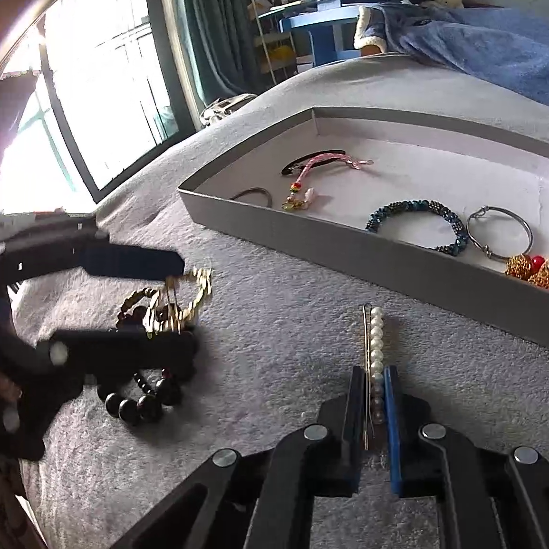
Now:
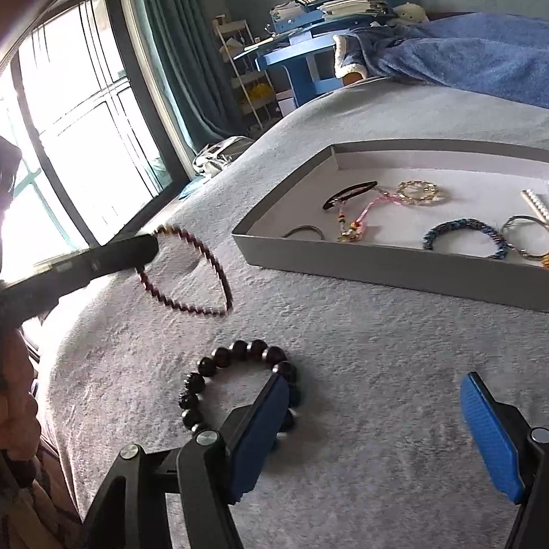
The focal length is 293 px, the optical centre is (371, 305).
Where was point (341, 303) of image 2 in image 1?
[261, 276]
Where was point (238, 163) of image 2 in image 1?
[227, 119]
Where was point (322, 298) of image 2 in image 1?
[245, 268]
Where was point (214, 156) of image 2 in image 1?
[222, 110]
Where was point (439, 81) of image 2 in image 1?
[458, 67]
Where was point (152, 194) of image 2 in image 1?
[156, 141]
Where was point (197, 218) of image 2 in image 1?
[169, 170]
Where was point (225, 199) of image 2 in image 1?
[200, 154]
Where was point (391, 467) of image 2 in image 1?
hidden
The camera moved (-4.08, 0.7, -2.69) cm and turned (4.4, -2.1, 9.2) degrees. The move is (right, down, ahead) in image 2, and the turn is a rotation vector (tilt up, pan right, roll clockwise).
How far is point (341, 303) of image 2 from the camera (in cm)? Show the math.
In image 1: (261, 276)
Lens distortion: too large to triangulate
Depth: about 19.6 cm
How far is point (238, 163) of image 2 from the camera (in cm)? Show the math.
In image 1: (227, 119)
Lens distortion: too large to triangulate
Depth: about 44.7 cm
